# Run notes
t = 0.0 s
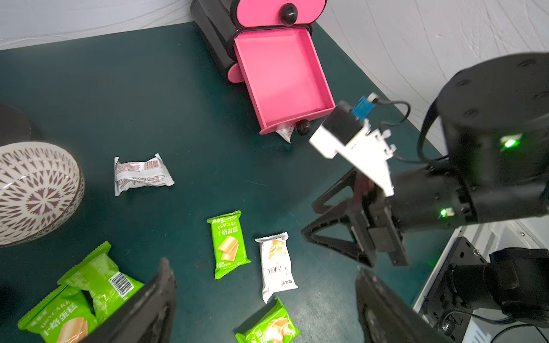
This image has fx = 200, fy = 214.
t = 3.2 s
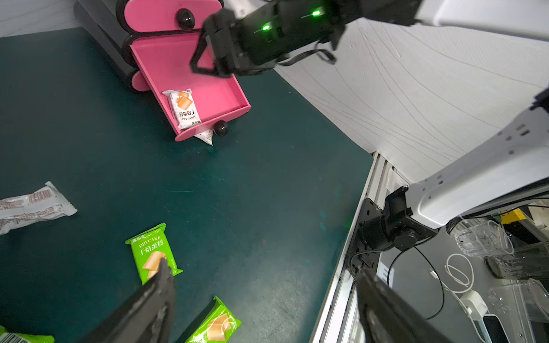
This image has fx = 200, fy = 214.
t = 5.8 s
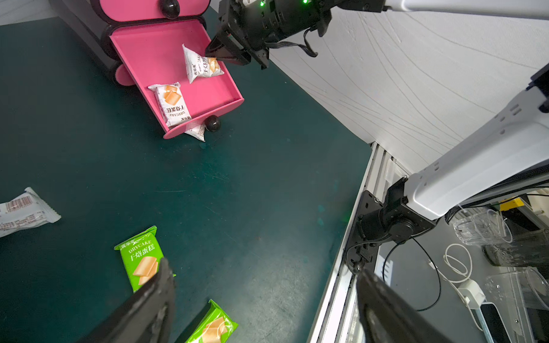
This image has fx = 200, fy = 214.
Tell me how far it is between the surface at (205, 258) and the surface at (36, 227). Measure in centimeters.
21.1 cm

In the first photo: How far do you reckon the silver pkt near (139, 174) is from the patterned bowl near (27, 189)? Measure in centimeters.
12.7 cm

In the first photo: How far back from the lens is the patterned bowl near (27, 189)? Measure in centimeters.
24.5 cm

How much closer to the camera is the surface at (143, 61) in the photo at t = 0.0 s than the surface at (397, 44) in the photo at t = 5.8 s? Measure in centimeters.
9.6 cm

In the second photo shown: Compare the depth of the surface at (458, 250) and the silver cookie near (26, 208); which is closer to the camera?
The silver cookie near (26, 208)

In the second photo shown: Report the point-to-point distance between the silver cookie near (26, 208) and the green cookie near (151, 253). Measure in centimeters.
15.1 cm

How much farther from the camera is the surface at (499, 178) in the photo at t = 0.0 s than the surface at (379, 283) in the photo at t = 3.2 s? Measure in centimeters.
6.3 cm

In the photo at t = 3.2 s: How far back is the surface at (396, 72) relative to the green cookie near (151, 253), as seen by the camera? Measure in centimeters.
24.7 cm

